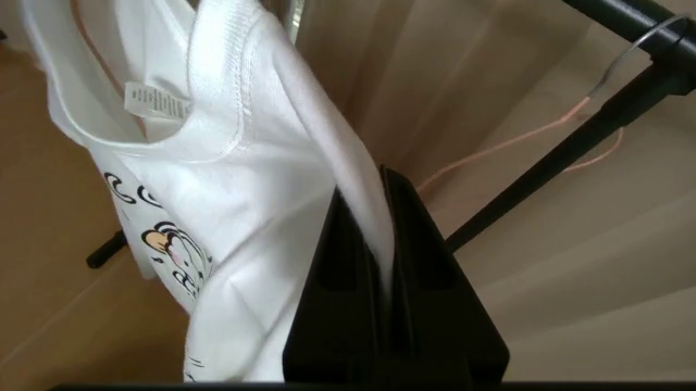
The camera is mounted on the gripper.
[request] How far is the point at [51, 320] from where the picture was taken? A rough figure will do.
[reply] 95 cm
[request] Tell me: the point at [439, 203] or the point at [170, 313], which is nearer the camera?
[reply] The point at [439, 203]
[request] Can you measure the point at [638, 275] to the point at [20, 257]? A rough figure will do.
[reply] 150 cm
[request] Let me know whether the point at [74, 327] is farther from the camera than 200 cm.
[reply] Nope
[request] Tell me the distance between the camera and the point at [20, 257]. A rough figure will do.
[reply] 101 cm
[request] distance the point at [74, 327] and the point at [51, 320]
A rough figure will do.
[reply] 6 cm
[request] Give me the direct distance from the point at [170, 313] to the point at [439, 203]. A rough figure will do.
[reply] 87 cm
